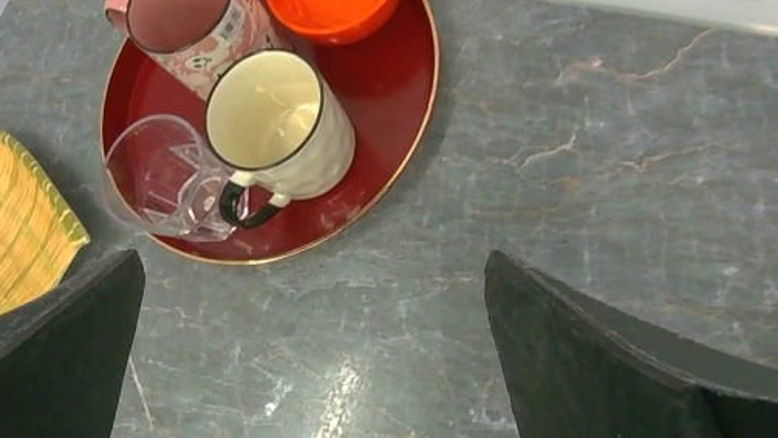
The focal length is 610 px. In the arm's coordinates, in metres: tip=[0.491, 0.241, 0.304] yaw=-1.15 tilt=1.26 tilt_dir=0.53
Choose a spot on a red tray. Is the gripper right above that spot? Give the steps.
Red tray: at (382, 78)
Going straight down, the gripper lands at: (460, 362)
Error right in the picture ≈ -0.038 m
Error up in the picture ≈ 0.216 m
Picture right, in the arm's axes = (cos(yaw), sin(yaw)) = (cos(-1.15), sin(-1.15)) = (0.408, -0.913)
Picture up, in the arm's axes = (-sin(yaw), cos(yaw)) = (0.913, 0.408)
Move = error right × picture right + error up × picture up = -0.038 × (0.408, -0.913) + 0.216 × (0.913, 0.408) = (0.182, 0.123) m
Target = tip + move = (0.491, 0.241) + (0.182, 0.123) = (0.673, 0.364) m
Length of the move = √(0.182² + 0.123²) = 0.220 m
Lined up (within 0.02 m)? 0.220 ≥ 0.02, so no
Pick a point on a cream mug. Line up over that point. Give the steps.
Cream mug: at (280, 129)
Going straight down, the gripper lands at: (460, 362)
Error right in the picture ≈ -0.107 m
Error up in the picture ≈ 0.163 m
Picture right, in the arm's axes = (cos(yaw), sin(yaw)) = (cos(-1.15), sin(-1.15)) = (0.408, -0.913)
Picture up, in the arm's axes = (-sin(yaw), cos(yaw)) = (0.913, 0.408)
Move = error right × picture right + error up × picture up = -0.107 × (0.408, -0.913) + 0.163 × (0.913, 0.408) = (0.105, 0.164) m
Target = tip + move = (0.491, 0.241) + (0.105, 0.164) = (0.596, 0.405) m
Length of the move = √(0.105² + 0.164²) = 0.195 m
Lined up to begin with (within 0.02 m)? 0.195 ≥ 0.02, so no
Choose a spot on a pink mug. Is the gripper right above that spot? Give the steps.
Pink mug: at (191, 13)
Going straight down, the gripper lands at: (460, 362)
Error right in the picture ≈ -0.143 m
Error up in the picture ≈ 0.225 m
Picture right, in the arm's axes = (cos(yaw), sin(yaw)) = (cos(-1.15), sin(-1.15)) = (0.408, -0.913)
Picture up, in the arm's axes = (-sin(yaw), cos(yaw)) = (0.913, 0.408)
Move = error right × picture right + error up × picture up = -0.143 × (0.408, -0.913) + 0.225 × (0.913, 0.408) = (0.147, 0.222) m
Target = tip + move = (0.491, 0.241) + (0.147, 0.222) = (0.638, 0.463) m
Length of the move = √(0.147² + 0.222²) = 0.266 m
Lined up (within 0.02 m)? 0.266 ≥ 0.02, so no
